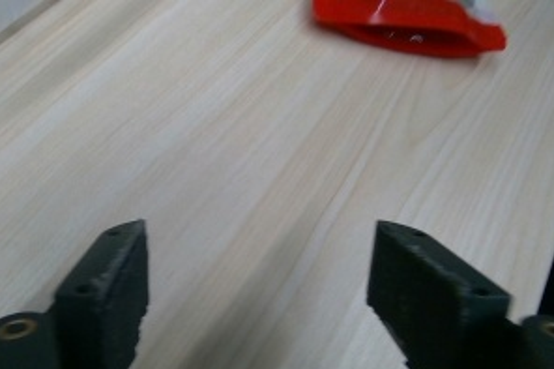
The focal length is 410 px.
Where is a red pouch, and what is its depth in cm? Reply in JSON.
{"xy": [423, 27], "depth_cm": 17.3}
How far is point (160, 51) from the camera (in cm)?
16.8
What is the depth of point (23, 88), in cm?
15.1
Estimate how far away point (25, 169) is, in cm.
14.0
